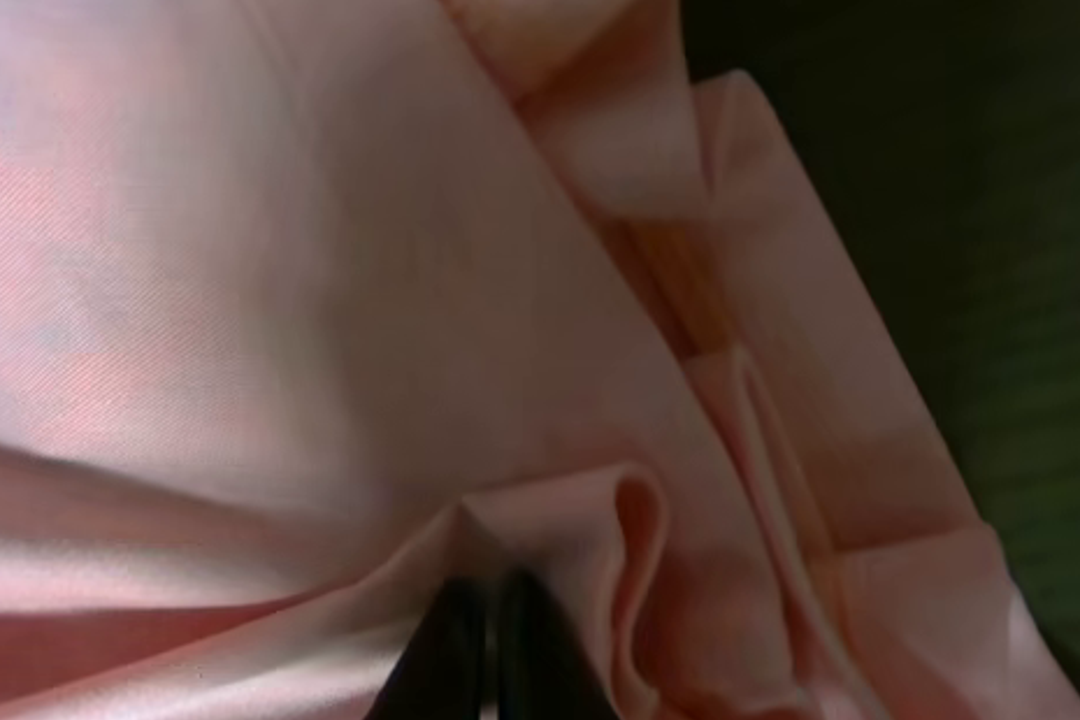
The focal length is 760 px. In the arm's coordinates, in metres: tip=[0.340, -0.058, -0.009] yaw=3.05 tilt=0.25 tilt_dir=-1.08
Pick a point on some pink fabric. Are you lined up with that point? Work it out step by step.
Pink fabric: pixel (224, 365)
Spot straight below the gripper: (495, 620)
Offset right in the picture ≈ -0.035 m
Offset up in the picture ≈ 0.033 m
Picture right, in the arm's axes = (cos(yaw), sin(yaw)) = (cos(3.05), sin(3.05)) = (-0.996, 0.091)
Picture up, in the arm's axes = (-sin(yaw), cos(yaw)) = (-0.091, -0.996)
Move = offset right × picture right + offset up × picture up = -0.035 × (-0.996, 0.091) + 0.033 × (-0.091, -0.996) = (0.032, -0.036) m
New position = tip + move = (0.340, -0.058) + (0.032, -0.036) = (0.372, -0.094) m
Distance to move = √(0.032² + (-0.036)²) = 0.048 m
Lined up (within 0.02 m)? 0.048 ≥ 0.02, so no
